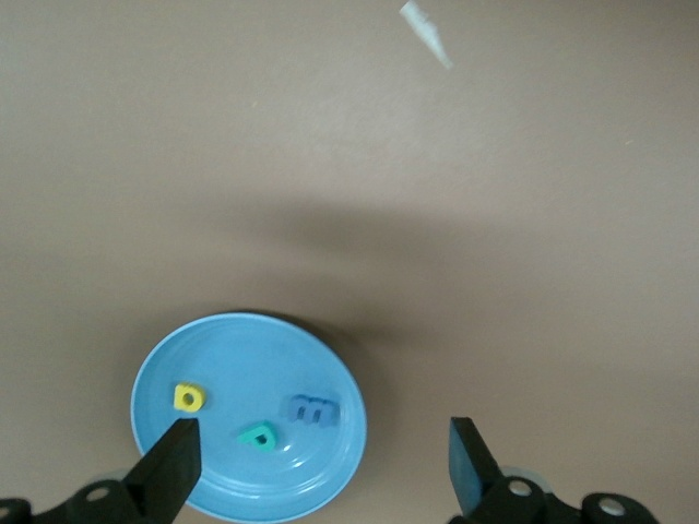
1. Depth estimate for the blue plate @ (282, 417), please. (in cm) Leave out the unit.
37.2
2. how much to nudge the hand left or right for the blue plate
(in cm) Leave out the unit. Use signs: + is right.
-5.2
